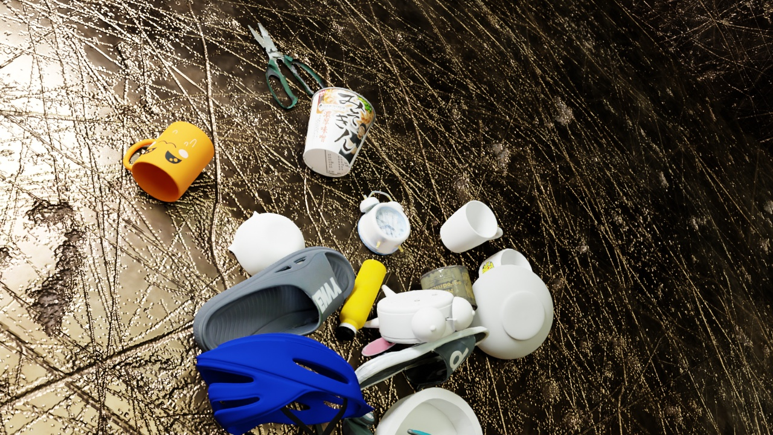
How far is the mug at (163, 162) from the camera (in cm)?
82.4
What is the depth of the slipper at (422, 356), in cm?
88.0
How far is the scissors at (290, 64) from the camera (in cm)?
109.1
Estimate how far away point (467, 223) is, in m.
1.064
